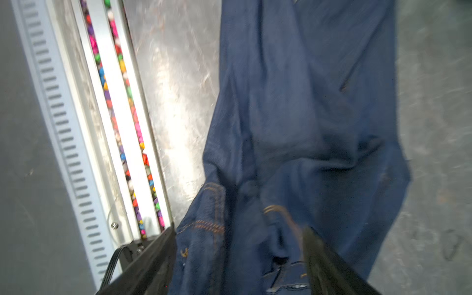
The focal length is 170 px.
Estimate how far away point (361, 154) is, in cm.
22.4
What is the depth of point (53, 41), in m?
0.213
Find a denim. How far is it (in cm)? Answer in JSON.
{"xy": [303, 161], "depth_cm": 21.9}
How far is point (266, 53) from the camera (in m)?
0.218
